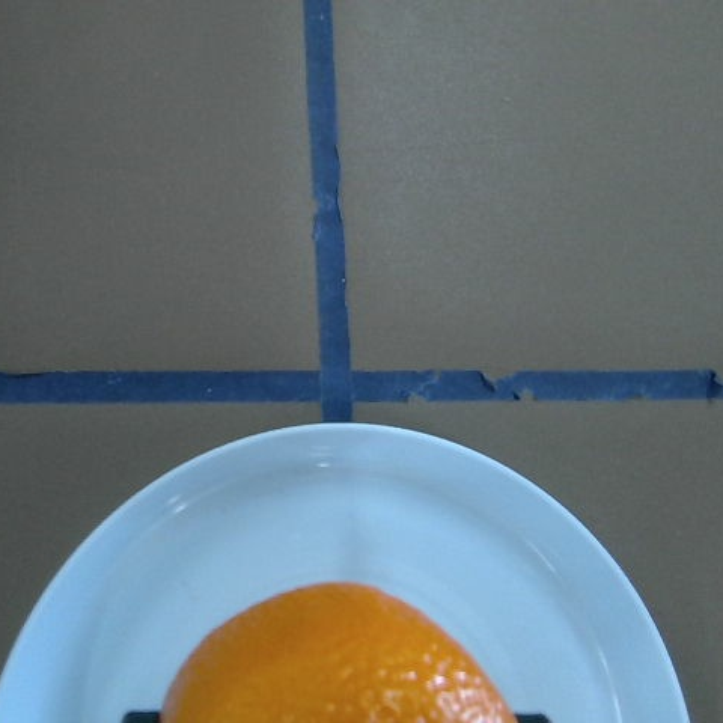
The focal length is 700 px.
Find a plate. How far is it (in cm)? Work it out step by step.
Pixel: (408, 512)
Opposite edges: (59, 573), (622, 573)
Apparent size = 622 - 59 = 563 px
True size ~ 15.7 cm
Distance from the camera = focal length * true size / apparent size = 700 * 15.7 / 563 = 19.5 cm
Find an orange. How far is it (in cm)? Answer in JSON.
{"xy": [330, 651], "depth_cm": 14.0}
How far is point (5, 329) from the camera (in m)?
0.208
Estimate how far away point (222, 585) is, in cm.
19.7
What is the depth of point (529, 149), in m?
0.235
